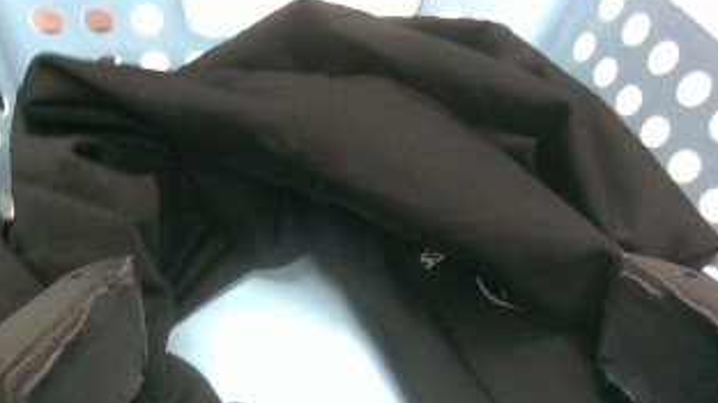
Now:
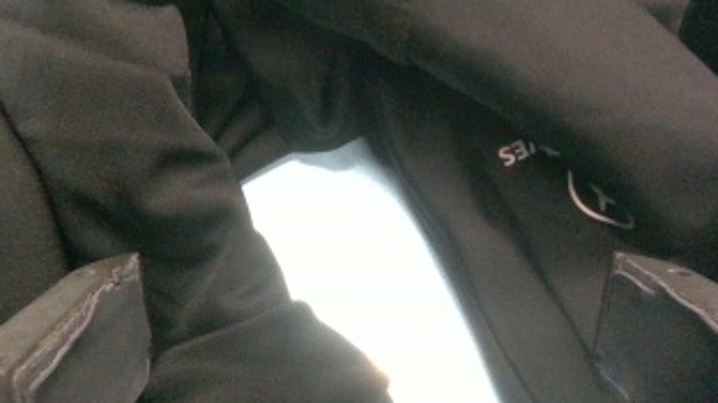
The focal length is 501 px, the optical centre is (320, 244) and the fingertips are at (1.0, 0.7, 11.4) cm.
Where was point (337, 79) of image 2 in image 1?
[283, 215]
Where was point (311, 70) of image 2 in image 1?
[262, 210]
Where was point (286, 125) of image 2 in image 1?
[245, 249]
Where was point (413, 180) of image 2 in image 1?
[349, 286]
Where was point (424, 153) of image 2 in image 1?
[357, 264]
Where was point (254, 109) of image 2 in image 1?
[219, 239]
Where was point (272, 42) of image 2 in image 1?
[229, 192]
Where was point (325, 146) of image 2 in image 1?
[278, 263]
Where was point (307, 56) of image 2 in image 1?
[257, 200]
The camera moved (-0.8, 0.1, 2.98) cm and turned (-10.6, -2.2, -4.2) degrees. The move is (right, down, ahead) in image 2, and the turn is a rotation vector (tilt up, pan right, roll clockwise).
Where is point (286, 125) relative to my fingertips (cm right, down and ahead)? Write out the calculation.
Same point in image 1: (245, 249)
Lens distortion: small
With the camera's turn undone = (245, 249) rotated by (10.6, 2.2, 4.2) degrees = (267, 151)
Parallax in y = 151 - 125 = 26 px
Pixels from centre = 151 - 244 = -93 px
Depth = (focal length × move down - pixels from centre × move ahead) / parallax = (501 × 0.1 - (-93) × 2.98) / 26 = (50.1 - (-277.14)) / 26 = 327.24 / 26 = 12.6 cm
Right of the camera = (x - centre x) × depth / focal length = (286 - 320) × 12.6 / 501 = -0.9 cm
Down from the camera = (y - centre y) × depth / focal length = (125 - 244) × 12.6 / 501 = -3.0 cm
Offset = (right, down, depth) - fingertips = (-0.9, -3.0, 12.6) - (1.0, 0.7, 11.4) = (-1.9, -3.7, 1.2) cm
Between the fingers? no
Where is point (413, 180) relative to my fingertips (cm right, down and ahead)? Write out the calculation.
Same point in image 1: (349, 286)
Lens distortion: small
With the camera's turn undone = (349, 286) rotated by (10.6, 2.2, 4.2) degrees = (369, 196)
Parallax in x = 369 - 413 = -44 px
Pixels from centre = 369 - 320 = 49 px
Depth = (focal length × move right - pixels from centre × move ahead) / parallax = (501 × (-0.8) - 49 × 2.98) / (-44) = (-400.8 - 146.02) / (-44) = -546.82 / (-44) = 12.4 cm
Right of the camera = (x - centre x) × depth / focal length = (413 - 320) × 12.4 / 501 = 2.3 cm
Down from the camera = (y - centre y) × depth / focal length = (180 - 244) × 12.4 / 501 = -1.6 cm
Offset = (right, down, depth) - fingertips = (2.3, -1.6, 12.4) - (1.0, 0.7, 11.4) = (1.3, -2.3, 1.0) cm
Between the fingers? no
